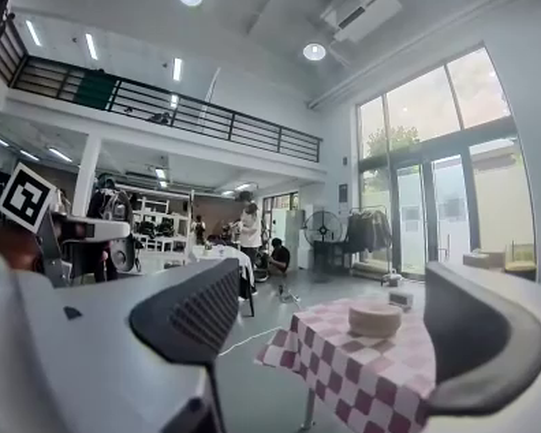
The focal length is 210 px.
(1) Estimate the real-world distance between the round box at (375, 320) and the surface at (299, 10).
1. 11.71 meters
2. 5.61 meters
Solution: 2
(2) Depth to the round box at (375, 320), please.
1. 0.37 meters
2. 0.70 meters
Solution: 2
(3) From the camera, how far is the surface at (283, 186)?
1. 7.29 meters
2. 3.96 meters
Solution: 1
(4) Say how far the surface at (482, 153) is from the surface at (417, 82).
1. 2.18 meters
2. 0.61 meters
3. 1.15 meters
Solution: 1
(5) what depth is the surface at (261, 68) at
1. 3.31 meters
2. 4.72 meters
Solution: 2
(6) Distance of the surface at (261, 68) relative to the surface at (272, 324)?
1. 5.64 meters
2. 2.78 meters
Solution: 1
